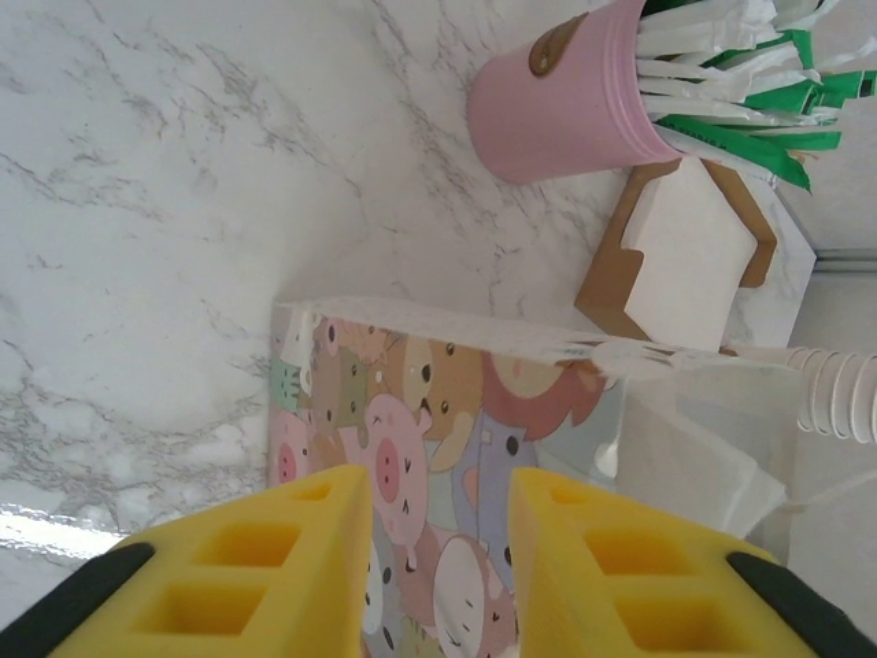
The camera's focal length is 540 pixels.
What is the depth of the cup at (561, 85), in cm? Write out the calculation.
True size ~ 9.8 cm
Edge pixels: (549, 31), (581, 173)
Apparent size = sqrt((581 - 549)**2 + (173 - 31)**2) = 146 px
Distance = focal length * true size / apparent size = 540 * 9.8 / 146 = 36.2 cm
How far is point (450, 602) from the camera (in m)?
0.185
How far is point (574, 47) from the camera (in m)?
0.336
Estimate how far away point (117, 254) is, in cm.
30.3
